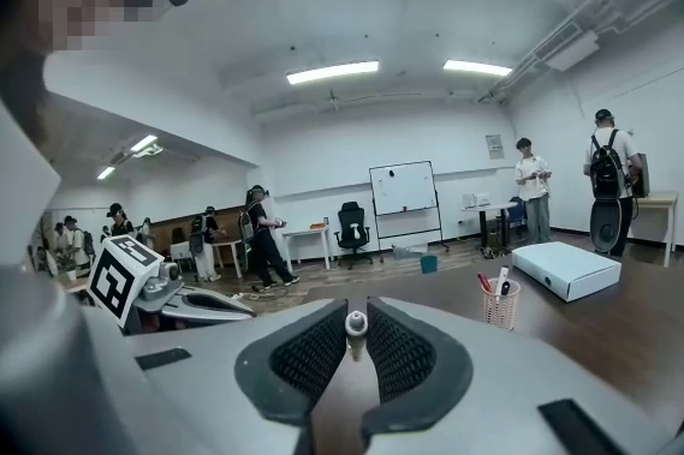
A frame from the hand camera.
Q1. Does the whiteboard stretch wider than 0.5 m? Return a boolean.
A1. true

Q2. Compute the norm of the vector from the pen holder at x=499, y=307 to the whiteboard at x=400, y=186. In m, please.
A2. 3.08 m

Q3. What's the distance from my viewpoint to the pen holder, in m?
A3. 0.30 m

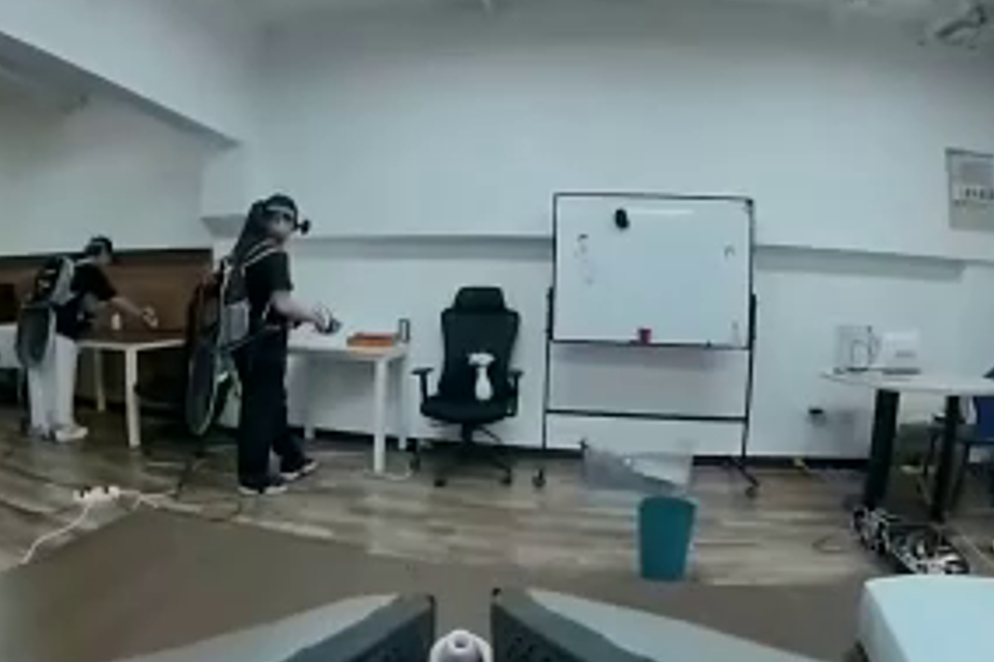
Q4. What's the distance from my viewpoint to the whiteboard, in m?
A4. 3.01 m

